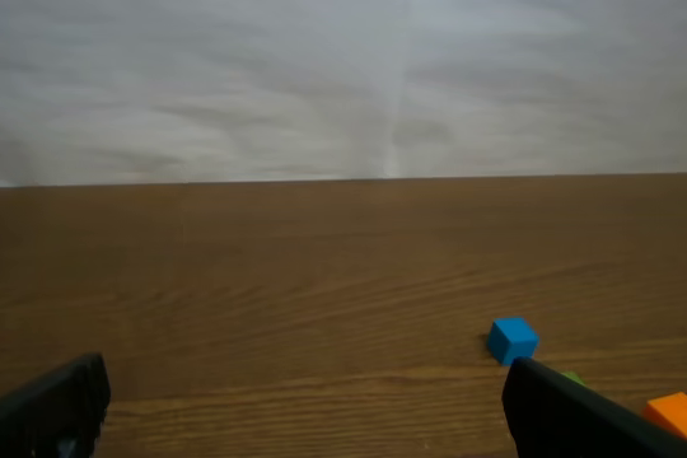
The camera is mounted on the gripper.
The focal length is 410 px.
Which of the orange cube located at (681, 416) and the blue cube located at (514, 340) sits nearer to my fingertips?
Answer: The orange cube
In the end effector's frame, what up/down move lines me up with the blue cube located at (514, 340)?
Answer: 0.153 m down
